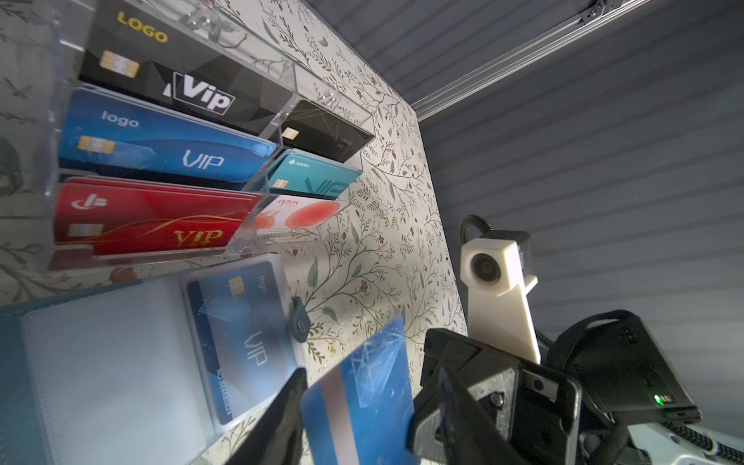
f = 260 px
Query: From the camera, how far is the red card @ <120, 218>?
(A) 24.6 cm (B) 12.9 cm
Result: B
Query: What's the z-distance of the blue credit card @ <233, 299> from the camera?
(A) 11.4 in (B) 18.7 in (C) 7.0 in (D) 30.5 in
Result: C
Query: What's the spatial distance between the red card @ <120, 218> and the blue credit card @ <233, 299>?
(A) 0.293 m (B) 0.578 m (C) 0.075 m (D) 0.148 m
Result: C
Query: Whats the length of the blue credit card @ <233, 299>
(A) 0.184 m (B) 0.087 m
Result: B
